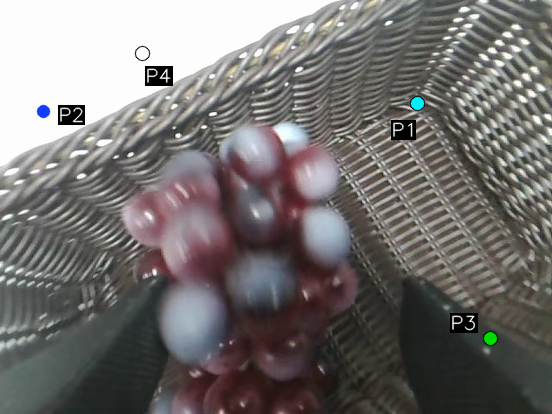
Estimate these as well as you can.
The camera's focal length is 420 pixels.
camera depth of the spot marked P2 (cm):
27.8
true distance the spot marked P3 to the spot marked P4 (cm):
28.0
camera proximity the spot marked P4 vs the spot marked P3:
spot marked P3
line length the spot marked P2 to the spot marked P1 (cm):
25.1
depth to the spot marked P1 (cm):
29.9
